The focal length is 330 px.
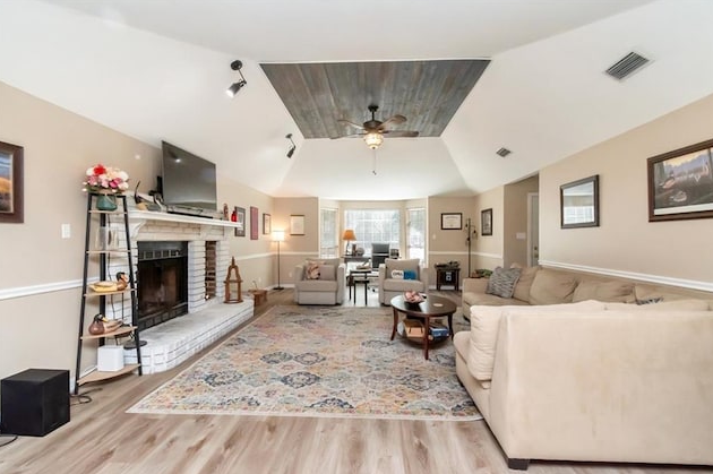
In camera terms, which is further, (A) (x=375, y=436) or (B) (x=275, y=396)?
(B) (x=275, y=396)

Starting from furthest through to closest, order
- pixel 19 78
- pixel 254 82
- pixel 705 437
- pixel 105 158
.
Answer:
pixel 254 82 > pixel 105 158 > pixel 19 78 > pixel 705 437

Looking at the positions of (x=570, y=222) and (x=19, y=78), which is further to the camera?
(x=570, y=222)

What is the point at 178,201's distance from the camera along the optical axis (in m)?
3.92

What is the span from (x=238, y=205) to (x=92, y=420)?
4.35 metres

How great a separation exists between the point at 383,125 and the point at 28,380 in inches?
153

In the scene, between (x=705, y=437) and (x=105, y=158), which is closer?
(x=705, y=437)

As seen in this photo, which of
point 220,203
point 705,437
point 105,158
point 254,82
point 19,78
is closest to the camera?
point 705,437

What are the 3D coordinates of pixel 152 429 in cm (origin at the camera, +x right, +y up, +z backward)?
(-138, -129, -220)

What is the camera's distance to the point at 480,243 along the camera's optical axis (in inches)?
313

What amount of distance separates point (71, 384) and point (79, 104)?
2322 mm

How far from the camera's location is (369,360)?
3.42 meters

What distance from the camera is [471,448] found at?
2010mm

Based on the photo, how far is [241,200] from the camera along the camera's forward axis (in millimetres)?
6387

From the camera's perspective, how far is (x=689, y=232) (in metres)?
2.62

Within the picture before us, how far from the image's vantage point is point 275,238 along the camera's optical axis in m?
8.08

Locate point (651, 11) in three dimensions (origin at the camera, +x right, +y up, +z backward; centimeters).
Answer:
(199, 152, -222)

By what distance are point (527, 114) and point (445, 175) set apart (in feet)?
11.3

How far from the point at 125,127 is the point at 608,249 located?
5280mm

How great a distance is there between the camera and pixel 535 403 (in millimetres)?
1839

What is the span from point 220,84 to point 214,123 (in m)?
0.71

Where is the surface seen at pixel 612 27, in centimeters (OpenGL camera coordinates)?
(191, 156, -245)

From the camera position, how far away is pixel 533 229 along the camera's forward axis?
6552 mm
